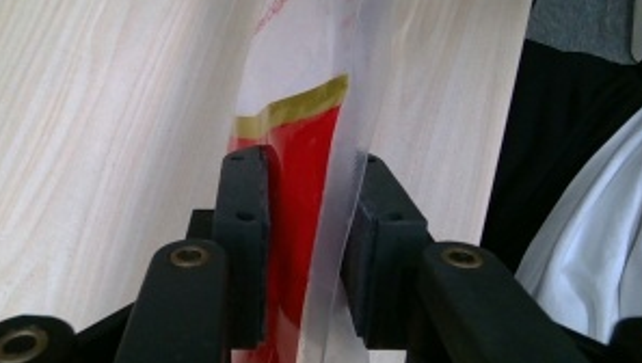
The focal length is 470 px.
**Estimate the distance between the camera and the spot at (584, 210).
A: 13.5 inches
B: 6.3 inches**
A

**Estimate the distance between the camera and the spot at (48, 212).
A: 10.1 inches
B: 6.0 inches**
A

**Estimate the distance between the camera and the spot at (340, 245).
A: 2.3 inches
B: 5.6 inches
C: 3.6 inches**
C

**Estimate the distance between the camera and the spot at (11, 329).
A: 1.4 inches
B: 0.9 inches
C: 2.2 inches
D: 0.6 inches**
C

